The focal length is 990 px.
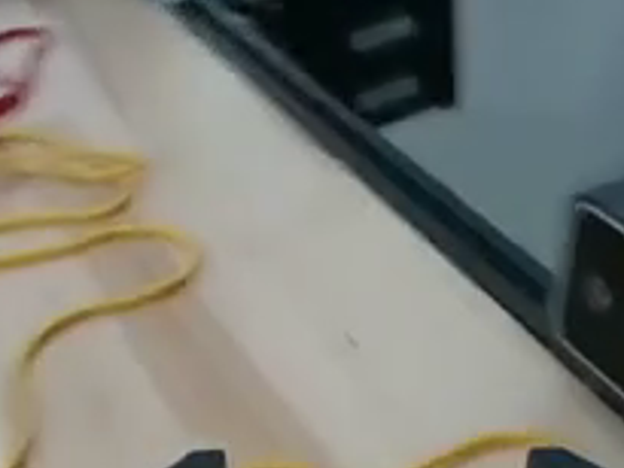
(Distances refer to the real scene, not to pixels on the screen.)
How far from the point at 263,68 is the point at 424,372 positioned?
0.195 metres

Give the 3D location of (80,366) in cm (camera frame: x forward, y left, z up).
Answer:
(28.5, 6.8, -3.9)

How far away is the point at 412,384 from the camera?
0.264m

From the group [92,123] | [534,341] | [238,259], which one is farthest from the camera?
[92,123]

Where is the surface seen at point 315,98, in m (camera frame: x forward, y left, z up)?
(0.397, -0.001, 0.053)

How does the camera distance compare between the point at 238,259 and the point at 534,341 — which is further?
the point at 238,259

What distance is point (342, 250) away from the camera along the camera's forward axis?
315 millimetres

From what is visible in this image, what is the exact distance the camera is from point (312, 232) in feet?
1.065

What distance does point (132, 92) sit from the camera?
418 mm

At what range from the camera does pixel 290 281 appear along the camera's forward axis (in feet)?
1.006

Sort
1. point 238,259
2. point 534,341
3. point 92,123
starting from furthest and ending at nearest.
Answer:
point 92,123 > point 238,259 > point 534,341

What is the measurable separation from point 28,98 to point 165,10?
91 millimetres

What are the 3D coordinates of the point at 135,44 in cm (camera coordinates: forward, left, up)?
(45.6, 8.1, 8.6)

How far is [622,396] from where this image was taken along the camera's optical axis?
237mm

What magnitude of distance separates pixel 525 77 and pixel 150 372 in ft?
6.628

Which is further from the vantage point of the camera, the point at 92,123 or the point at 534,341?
the point at 92,123

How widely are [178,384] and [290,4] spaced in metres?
0.406

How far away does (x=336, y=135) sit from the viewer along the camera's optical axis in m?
0.373

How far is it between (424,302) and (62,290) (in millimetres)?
115

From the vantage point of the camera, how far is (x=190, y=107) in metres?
0.403

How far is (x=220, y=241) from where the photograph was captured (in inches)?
12.88

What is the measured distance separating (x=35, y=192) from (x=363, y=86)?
36.1cm
